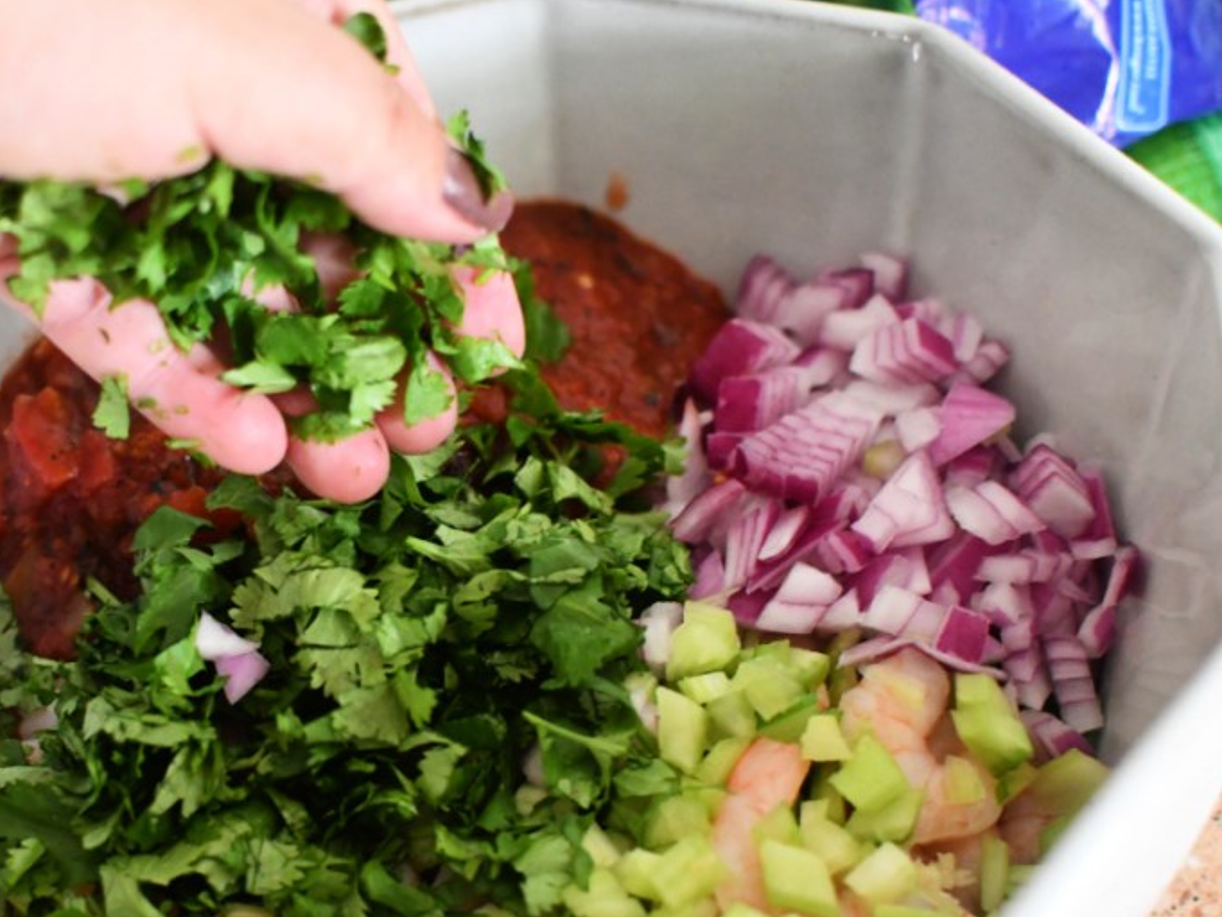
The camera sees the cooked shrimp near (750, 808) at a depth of 18 in.
